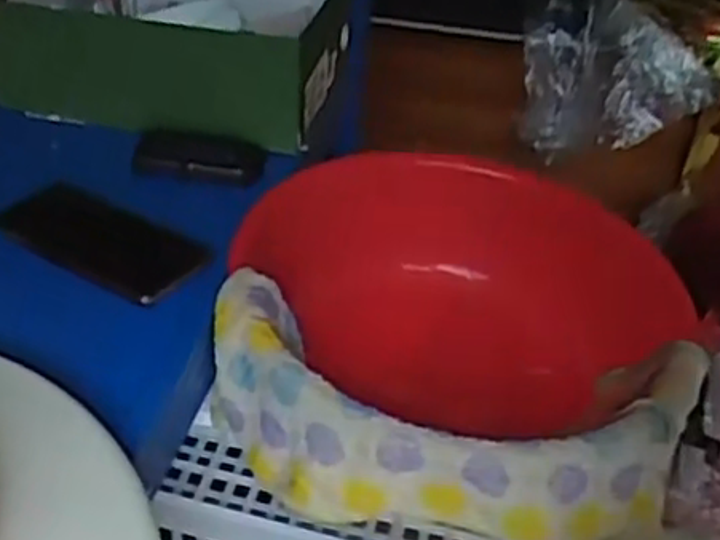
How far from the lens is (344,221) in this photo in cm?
80.2

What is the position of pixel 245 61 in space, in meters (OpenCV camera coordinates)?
(-0.097, -0.175, 0.801)

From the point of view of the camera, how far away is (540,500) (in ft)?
1.92

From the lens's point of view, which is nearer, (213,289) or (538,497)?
(538,497)

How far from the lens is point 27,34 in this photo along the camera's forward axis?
835 mm

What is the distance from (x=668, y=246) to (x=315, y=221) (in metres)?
0.64

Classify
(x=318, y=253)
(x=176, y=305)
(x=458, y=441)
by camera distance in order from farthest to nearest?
1. (x=318, y=253)
2. (x=176, y=305)
3. (x=458, y=441)

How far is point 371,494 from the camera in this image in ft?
1.98

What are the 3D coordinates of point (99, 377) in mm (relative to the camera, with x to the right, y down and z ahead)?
(-178, 74, 648)

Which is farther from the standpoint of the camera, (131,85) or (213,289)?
(131,85)

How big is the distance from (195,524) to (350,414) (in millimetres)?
159

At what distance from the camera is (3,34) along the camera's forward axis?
2.765ft

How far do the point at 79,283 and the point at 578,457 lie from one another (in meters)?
0.35

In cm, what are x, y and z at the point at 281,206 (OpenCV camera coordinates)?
(-6.5, -5.2, 78.2)

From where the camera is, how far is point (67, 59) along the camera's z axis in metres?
0.84

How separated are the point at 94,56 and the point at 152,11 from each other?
0.24 metres

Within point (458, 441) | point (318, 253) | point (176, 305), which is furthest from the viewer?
point (318, 253)

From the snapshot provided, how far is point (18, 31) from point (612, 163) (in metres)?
0.89

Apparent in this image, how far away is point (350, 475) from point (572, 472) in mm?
131

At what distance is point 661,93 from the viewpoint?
1.37 meters

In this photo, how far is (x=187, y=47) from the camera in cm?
80.2

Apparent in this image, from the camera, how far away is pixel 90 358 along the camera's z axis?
65.0 centimetres

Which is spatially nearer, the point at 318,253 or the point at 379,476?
the point at 379,476
